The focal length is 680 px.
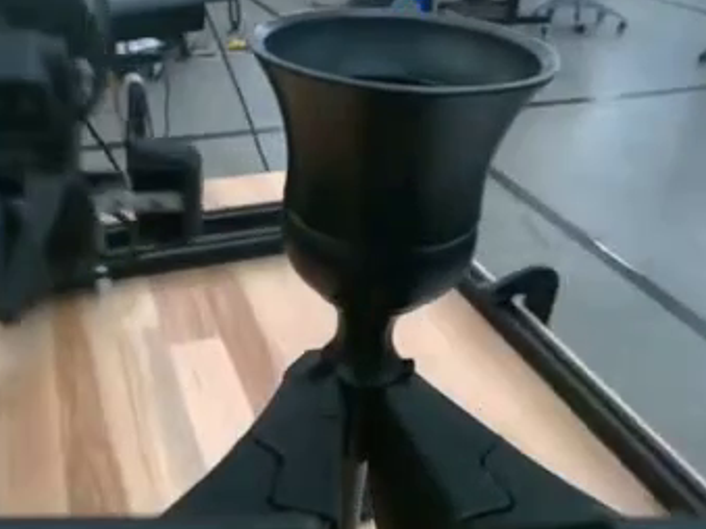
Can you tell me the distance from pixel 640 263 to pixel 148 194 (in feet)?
7.610

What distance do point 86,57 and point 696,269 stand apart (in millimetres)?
2418

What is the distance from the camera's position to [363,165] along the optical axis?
3.29 inches

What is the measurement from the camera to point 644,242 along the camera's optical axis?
254.0 cm

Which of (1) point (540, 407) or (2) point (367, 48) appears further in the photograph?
(1) point (540, 407)

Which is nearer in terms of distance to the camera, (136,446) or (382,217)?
(382,217)

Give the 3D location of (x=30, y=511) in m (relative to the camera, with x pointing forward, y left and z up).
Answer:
(0.397, 0.198, -0.151)

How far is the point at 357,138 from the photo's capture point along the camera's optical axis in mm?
82

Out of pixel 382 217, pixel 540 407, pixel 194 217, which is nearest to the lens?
pixel 382 217

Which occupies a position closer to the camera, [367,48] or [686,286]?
[367,48]

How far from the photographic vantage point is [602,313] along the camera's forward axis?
2.145m

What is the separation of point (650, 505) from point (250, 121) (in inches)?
114.87

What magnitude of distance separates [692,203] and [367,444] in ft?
10.129

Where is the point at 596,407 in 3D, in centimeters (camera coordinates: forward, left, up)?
(50.6, -17.4, -10.3)

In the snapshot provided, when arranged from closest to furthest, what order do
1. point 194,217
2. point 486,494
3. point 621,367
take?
1. point 486,494
2. point 194,217
3. point 621,367

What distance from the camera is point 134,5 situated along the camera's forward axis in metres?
0.905

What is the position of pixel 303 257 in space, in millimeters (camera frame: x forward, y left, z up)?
(95, 7, 1)

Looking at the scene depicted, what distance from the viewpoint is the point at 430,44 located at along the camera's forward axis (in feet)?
0.340

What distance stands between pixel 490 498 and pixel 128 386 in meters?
0.475

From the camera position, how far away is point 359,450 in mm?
93

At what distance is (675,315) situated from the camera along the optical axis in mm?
2167

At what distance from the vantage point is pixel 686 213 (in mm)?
2778

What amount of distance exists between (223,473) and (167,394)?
0.453 metres
